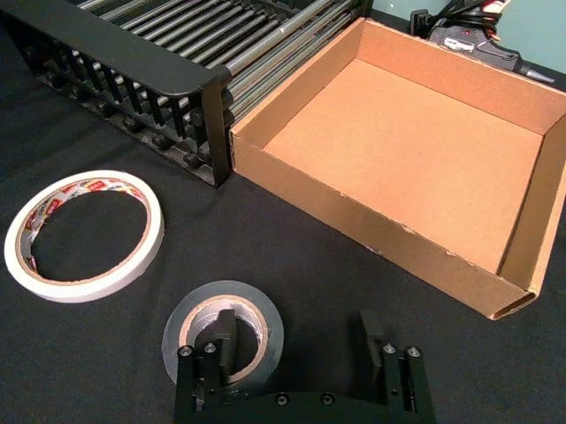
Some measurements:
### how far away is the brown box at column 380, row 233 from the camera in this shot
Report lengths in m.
about 0.211 meters

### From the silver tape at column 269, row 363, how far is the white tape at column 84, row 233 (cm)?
about 14.8 centimeters

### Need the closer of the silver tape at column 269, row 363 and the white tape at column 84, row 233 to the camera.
the silver tape

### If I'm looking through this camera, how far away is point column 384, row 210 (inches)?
about 9.8 inches

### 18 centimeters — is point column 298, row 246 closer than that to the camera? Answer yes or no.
no

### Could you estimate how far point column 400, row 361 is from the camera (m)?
about 0.155 meters

